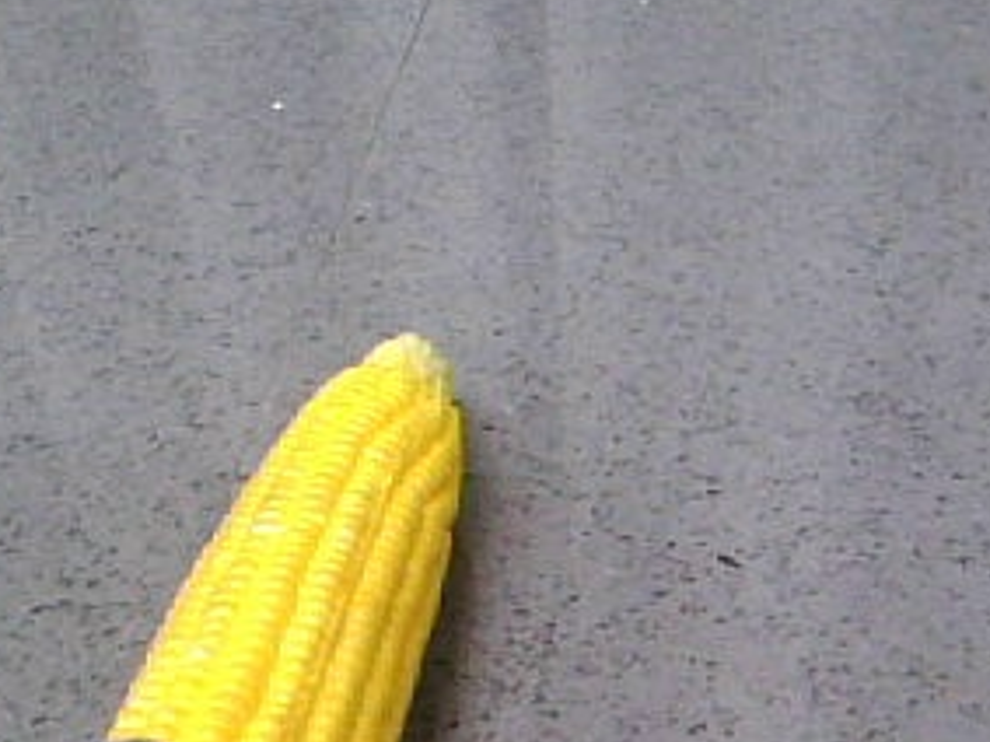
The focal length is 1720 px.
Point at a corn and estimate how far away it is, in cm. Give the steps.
Position in the image: (271, 691)
Opposite edges: (161, 628), (408, 706)
Size in pixels = √((408 − 161)² + (706 − 628)²) = 259 px
True size ≈ 4.8 cm
Depth = focal length × true size ÷ size in pixels = 1720 × 4.8 ÷ 259 = 31.9 cm
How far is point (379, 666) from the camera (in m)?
0.33
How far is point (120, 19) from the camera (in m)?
0.64
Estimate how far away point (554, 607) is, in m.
0.39
